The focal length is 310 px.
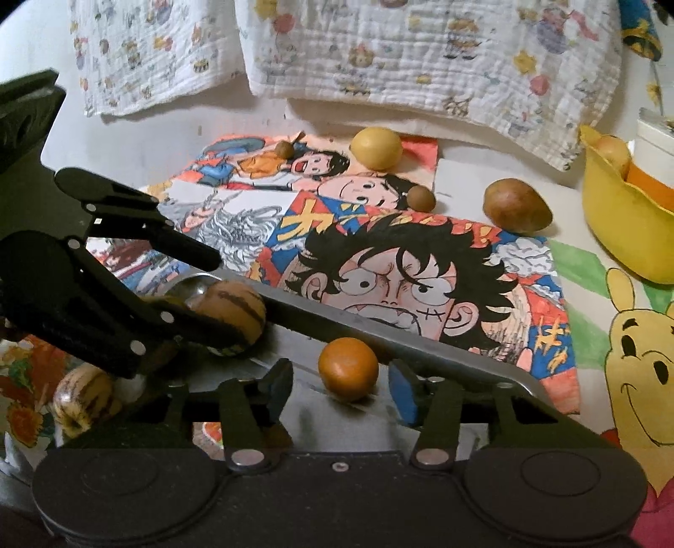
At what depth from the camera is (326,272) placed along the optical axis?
258 millimetres

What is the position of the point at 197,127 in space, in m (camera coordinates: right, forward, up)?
(-0.262, 0.476, 0.298)

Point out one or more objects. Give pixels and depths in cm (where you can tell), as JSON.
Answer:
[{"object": "small brown fruit", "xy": [420, 198], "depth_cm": 29.5}, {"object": "cartoon-printed cloth", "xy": [421, 270], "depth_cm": 24.8}, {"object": "yellow bowl", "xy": [619, 236]}, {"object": "larger brown-green fruit", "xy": [517, 207], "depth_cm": 25.1}, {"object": "yellow lemon-like fruit", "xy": [375, 149], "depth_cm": 34.2}, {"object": "white quilted cloth", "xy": [421, 55], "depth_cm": 28.1}]

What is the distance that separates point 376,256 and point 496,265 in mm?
106

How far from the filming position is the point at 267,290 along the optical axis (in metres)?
0.228

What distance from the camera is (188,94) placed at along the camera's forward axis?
1.410ft

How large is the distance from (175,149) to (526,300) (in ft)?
2.093

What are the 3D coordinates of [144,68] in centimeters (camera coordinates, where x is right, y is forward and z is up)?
(-36.0, 38.4, 40.6)

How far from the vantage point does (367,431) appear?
16.5 centimetres

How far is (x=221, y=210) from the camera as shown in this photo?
0.331m

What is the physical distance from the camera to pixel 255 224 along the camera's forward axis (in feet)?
1.007

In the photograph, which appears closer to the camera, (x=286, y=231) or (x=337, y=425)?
(x=337, y=425)

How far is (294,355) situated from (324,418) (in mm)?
49

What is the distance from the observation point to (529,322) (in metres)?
0.203

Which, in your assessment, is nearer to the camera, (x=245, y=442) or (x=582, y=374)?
(x=245, y=442)

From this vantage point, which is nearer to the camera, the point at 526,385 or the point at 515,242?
the point at 526,385

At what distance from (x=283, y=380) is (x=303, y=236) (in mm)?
191

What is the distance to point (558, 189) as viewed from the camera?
13.13 inches
